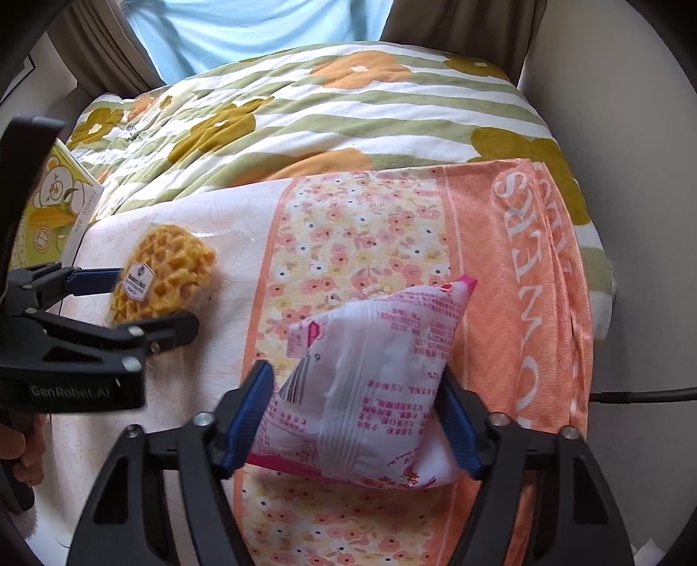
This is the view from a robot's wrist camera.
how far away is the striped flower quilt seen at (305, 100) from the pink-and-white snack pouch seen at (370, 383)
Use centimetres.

66.4 cm

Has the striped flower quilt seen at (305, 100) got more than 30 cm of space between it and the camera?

yes

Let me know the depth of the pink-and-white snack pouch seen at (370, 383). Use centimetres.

7.7 cm

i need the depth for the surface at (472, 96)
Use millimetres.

469 mm

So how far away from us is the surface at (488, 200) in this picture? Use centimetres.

15.2 cm

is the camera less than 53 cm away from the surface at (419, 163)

yes

